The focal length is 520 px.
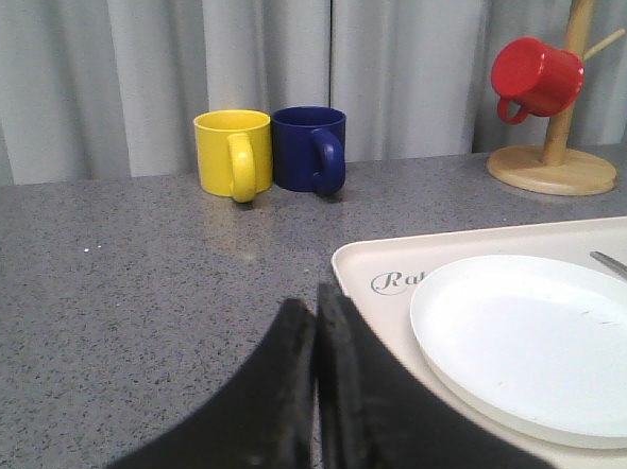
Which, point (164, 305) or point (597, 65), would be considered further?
point (597, 65)

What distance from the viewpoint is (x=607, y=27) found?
2.226ft

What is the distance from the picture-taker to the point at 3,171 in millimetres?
651

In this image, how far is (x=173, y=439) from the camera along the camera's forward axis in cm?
6.5

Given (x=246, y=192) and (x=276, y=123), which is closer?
(x=246, y=192)

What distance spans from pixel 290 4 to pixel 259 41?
0.059 metres

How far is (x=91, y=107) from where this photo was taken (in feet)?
2.121

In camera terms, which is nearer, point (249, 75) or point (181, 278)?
point (181, 278)

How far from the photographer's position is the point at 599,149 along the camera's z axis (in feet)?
2.440

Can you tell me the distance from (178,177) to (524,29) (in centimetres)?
48.5

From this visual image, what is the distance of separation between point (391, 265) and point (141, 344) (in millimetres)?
217

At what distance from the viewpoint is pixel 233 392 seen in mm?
79

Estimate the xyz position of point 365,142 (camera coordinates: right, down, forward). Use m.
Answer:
(0.070, -0.125, 0.703)

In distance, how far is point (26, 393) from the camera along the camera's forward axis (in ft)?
1.099

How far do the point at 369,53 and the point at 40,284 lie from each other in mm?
448

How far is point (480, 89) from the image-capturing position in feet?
2.273

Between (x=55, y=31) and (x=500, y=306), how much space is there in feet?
1.816

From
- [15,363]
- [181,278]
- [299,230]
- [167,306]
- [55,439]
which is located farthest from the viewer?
[299,230]

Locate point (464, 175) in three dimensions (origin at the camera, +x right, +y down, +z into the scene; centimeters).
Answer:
(19.2, -7.5, 65.9)

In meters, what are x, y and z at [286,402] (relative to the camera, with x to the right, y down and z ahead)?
(-0.004, 0.024, 0.076)

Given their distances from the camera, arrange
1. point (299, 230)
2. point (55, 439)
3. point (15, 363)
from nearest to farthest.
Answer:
point (55, 439) → point (15, 363) → point (299, 230)

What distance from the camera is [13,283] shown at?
0.446 metres
